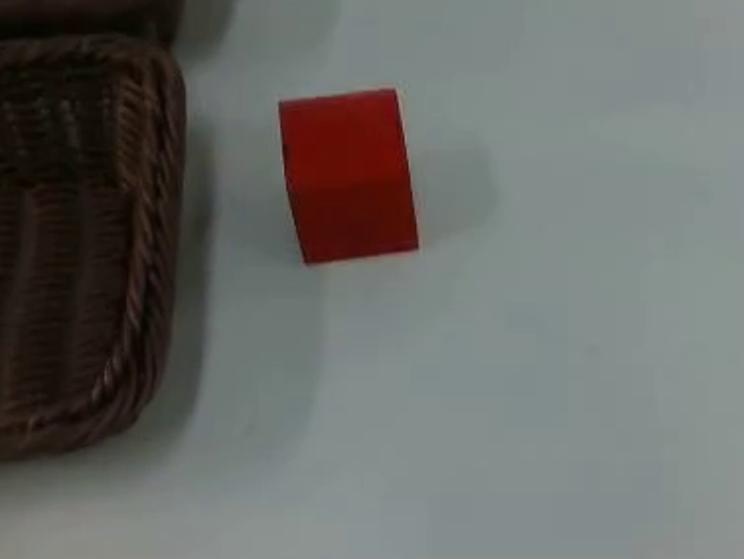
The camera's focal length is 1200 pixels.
Q1. Quick check: the red cube wider than 0.02m? Answer yes or no.
A1. yes

Q2. Along the viewing direction, how far away is the red cube?
A2. Around 0.470m.

Q3. What is the true length of the red cube, not its size in pixels?
A3. Maybe 0.067m.

